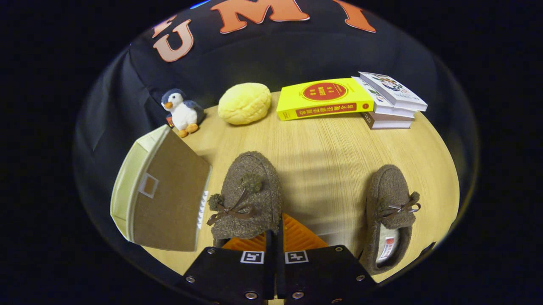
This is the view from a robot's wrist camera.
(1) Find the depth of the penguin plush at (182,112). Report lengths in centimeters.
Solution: 41.0 centimeters
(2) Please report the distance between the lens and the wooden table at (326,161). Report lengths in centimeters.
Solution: 27.6 centimeters
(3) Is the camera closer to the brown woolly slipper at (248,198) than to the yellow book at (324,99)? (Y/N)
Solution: Y
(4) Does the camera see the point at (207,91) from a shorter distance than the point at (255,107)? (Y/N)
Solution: N
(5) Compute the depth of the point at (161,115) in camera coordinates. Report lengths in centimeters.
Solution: 69.1 centimeters
